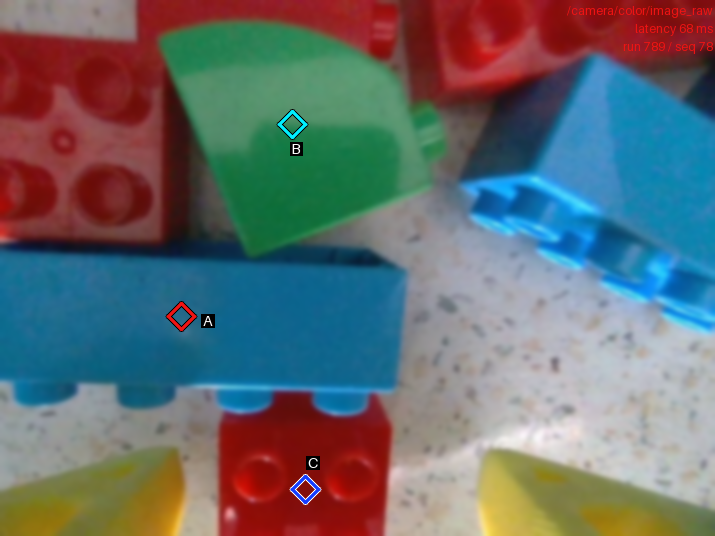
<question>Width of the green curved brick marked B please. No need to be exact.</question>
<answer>1 inch</answer>
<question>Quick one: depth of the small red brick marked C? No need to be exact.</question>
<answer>3 inches</answer>
